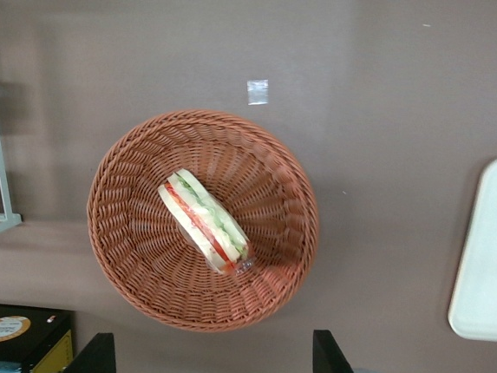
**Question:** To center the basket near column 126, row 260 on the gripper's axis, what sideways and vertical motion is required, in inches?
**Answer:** left: 5.5, down: 2.5

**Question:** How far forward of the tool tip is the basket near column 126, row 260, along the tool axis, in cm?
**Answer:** 30.1

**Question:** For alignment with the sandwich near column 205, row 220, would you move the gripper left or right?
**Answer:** left

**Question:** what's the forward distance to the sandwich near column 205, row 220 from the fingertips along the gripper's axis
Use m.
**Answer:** 0.223

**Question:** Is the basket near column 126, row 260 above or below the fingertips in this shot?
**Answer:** above

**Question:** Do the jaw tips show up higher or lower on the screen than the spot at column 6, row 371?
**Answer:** higher

